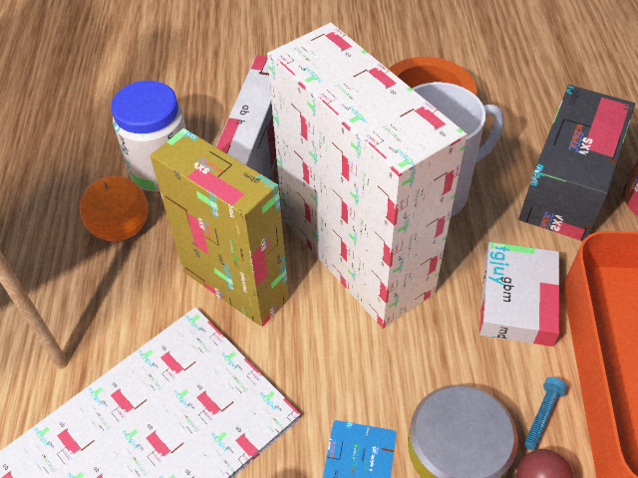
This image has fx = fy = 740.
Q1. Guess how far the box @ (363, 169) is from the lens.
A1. About 554 millimeters.

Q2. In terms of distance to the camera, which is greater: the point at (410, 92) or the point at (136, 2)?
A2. It would be the point at (136, 2).

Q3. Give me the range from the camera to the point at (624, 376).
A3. Around 648 millimeters.

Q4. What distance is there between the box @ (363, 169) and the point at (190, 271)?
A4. Around 235 millimeters.

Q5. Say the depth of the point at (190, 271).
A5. Estimated at 710 millimeters.

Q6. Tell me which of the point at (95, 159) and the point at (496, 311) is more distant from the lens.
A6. Farther: the point at (95, 159)

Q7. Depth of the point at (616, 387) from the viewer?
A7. I'd estimate 642 millimeters.

